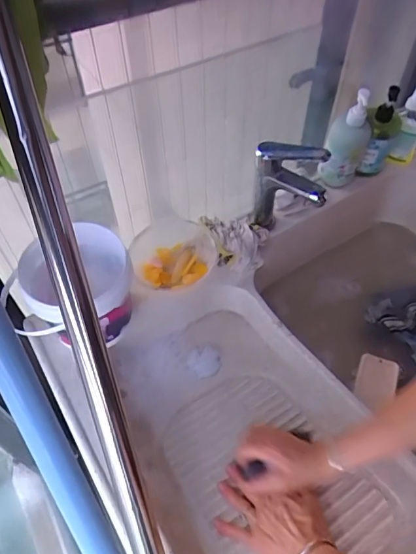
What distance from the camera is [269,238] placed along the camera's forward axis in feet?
2.492

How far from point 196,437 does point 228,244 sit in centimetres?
31.1

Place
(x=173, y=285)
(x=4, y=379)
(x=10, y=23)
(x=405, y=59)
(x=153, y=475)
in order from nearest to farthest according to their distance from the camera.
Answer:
(x=10, y=23), (x=4, y=379), (x=153, y=475), (x=173, y=285), (x=405, y=59)

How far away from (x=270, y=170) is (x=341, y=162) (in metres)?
0.188

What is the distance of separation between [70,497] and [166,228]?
16.93 inches

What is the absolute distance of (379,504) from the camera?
0.548 metres

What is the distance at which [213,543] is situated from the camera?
1.788 feet

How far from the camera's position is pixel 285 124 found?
3.148 feet

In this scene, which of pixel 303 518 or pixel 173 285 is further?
pixel 173 285

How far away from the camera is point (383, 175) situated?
87.7cm

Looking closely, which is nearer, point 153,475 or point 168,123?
point 153,475

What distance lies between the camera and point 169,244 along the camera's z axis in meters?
0.730

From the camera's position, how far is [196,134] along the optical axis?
2.899 ft

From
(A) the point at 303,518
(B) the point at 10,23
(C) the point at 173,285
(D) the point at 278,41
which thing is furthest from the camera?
(D) the point at 278,41

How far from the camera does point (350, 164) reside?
2.643 feet

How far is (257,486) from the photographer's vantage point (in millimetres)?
548

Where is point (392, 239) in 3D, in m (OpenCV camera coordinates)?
(0.397, -0.081, 0.928)

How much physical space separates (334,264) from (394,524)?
1.675 feet

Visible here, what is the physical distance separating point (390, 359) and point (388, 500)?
0.281 meters

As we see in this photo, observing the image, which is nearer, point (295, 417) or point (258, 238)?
point (295, 417)

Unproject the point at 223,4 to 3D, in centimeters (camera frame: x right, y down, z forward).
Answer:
(2.7, -48.4, 76.6)

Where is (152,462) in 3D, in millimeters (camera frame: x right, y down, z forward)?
(-84, 277, 645)

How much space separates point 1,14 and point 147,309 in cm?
56.9
